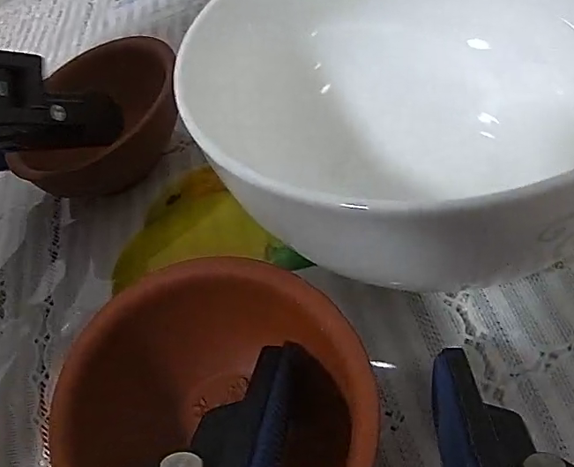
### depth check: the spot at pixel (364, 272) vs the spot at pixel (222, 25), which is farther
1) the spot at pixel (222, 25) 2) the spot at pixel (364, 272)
1)

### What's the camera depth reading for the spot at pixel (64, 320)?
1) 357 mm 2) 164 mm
2)

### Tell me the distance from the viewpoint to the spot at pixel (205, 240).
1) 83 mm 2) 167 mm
2)

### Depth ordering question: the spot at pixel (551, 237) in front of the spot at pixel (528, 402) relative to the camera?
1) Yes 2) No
1)

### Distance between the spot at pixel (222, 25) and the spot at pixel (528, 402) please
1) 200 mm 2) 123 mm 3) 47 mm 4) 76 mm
2)

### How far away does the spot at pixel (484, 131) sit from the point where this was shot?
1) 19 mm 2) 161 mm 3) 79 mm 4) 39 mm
2)

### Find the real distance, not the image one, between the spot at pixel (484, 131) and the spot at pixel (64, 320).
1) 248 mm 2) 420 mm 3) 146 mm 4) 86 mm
3)

